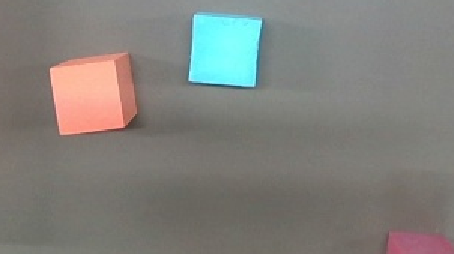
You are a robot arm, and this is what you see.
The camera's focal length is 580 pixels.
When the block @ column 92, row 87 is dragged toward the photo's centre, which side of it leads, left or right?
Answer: Right.
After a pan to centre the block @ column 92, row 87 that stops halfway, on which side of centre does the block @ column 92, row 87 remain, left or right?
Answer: Left.
